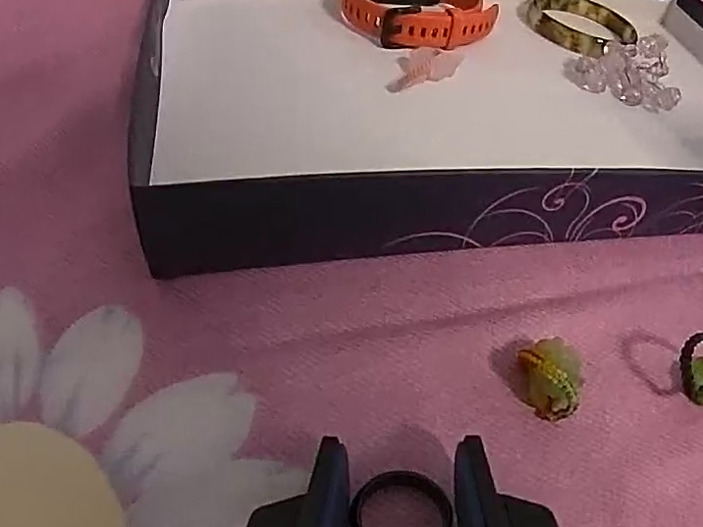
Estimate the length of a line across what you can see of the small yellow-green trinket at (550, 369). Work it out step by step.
True span ≈ 2.0 cm
Opposite edges: (545, 339), (559, 419)
Apparent span = √((559 − 545)² + (419 − 339)²) = 81 px
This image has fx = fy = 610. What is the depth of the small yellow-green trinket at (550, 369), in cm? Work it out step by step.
Depth = focal length × true span ÷ apparent span = 610 × 2.0 ÷ 81 = 15.1 cm
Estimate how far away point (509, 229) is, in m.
0.17
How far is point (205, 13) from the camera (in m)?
0.24
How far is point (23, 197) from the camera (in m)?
0.16
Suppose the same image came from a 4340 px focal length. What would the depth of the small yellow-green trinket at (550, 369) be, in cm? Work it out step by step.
Depth = focal length × true span ÷ apparent span = 4340 × 2.0 ÷ 81 = 107.2 cm
